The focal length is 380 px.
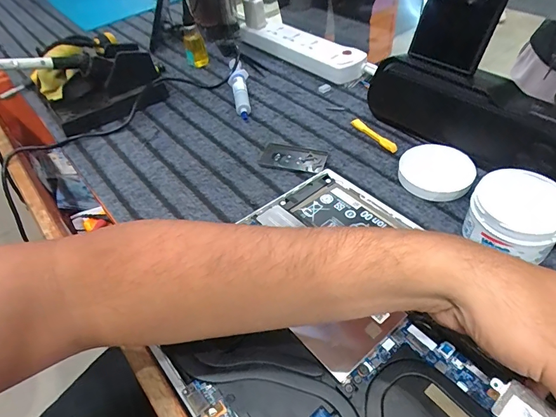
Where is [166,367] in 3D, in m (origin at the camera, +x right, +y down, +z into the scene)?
(-0.087, 0.124, 0.299)

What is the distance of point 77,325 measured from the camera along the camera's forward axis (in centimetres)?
23.0

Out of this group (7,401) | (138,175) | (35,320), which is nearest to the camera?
(35,320)

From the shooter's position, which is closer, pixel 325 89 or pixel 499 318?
pixel 499 318

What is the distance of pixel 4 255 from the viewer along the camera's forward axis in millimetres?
223

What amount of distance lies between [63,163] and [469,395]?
808 mm

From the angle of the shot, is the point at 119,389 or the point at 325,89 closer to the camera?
the point at 119,389

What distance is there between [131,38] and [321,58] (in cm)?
42.5

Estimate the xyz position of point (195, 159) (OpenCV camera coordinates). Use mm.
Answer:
(-108, -64, 498)

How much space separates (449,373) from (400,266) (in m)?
0.12

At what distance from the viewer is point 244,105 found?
545 millimetres

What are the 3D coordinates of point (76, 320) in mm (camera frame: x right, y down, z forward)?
(-121, 67, 229)

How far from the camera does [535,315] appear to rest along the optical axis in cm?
18.7

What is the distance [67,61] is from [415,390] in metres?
0.61

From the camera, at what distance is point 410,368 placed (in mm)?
273

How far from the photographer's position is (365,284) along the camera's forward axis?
217 mm

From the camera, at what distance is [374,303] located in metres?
0.23

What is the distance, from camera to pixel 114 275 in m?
0.23

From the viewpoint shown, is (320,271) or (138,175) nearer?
(320,271)

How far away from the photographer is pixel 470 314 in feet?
0.66

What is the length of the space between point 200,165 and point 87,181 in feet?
0.46

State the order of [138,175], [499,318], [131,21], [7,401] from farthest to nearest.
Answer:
1. [7,401]
2. [131,21]
3. [138,175]
4. [499,318]

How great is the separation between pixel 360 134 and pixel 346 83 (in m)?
0.12
